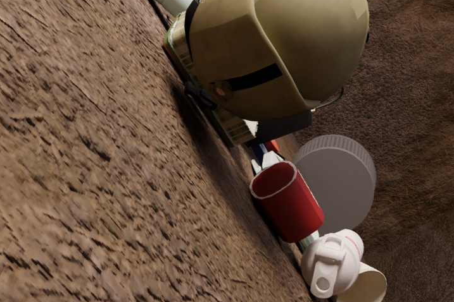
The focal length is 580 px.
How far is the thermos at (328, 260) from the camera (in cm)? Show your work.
Opposite edges: (329, 233), (329, 298)
Physical size across the view ≈ 11.2 cm
Size in the image = 298 − 233 = 65 px
Depth = focal length × physical size / size in the image = 580 × 11.2 / 65 = 99.9 cm
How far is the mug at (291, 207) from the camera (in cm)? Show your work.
Opposite edges: (266, 168), (307, 237)
Physical size across the view ≈ 12.7 cm
Size in the image = √((307 − 266)² + (237 − 168)²) = 80 px
Depth = focal length × physical size / size in the image = 580 × 12.7 / 80 = 92.1 cm
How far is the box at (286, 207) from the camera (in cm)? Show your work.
Opposite edges: (263, 154), (317, 238)
Physical size across the view ≈ 18.3 cm
Size in the image = √((317 − 263)² + (238 − 154)²) = 100 px
Depth = focal length × physical size / size in the image = 580 × 18.3 / 100 = 106.1 cm
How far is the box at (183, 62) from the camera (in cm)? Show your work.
Opposite edges: (171, 25), (247, 141)
Physical size across the view ≈ 21.6 cm
Size in the image = √((247 − 171)² + (141 − 25)²) = 139 px
Depth = focal length × physical size / size in the image = 580 × 21.6 / 139 = 90.1 cm
